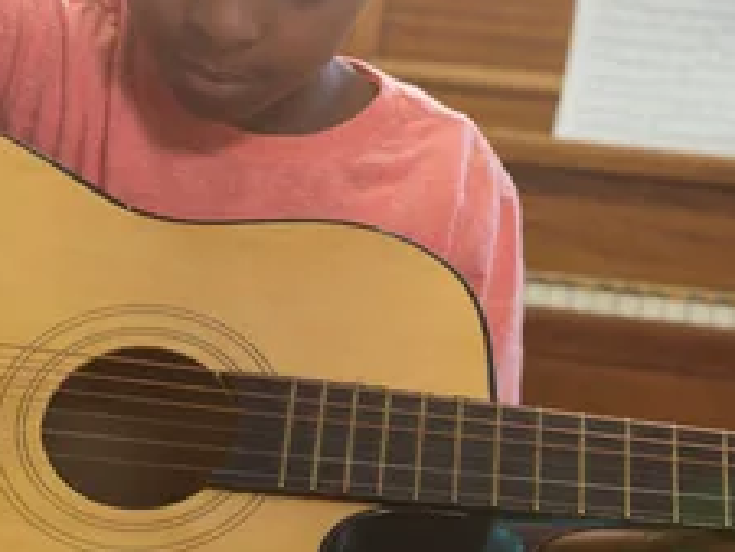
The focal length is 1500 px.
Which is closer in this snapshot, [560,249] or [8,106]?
[8,106]

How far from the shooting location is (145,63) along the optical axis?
1.35 m

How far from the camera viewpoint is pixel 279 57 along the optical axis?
120 centimetres

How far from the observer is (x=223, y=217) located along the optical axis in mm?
1296

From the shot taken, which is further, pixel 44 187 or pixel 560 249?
pixel 560 249

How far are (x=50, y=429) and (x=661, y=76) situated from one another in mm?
916

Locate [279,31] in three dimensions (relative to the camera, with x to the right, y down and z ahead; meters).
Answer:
(-0.07, -0.19, 1.18)

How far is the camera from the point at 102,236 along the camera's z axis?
121cm

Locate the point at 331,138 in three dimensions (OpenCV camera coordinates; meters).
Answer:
(-0.03, -0.12, 1.35)

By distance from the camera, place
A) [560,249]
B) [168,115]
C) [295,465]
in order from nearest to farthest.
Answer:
[295,465] → [168,115] → [560,249]

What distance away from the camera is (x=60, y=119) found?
135 centimetres

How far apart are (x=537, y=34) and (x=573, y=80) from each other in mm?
90

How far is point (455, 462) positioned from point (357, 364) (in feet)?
0.37

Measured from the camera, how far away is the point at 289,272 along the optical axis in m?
1.20

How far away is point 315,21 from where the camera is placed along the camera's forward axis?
1.20m

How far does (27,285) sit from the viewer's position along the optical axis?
1.18 metres

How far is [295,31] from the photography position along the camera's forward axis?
119 centimetres

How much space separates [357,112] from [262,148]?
0.34 ft

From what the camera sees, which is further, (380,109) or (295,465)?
(380,109)

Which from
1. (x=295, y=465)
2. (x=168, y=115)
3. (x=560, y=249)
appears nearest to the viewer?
(x=295, y=465)

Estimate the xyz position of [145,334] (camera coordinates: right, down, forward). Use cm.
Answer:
(-16, 4, 117)

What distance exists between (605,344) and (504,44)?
437 mm

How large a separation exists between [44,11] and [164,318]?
36 centimetres
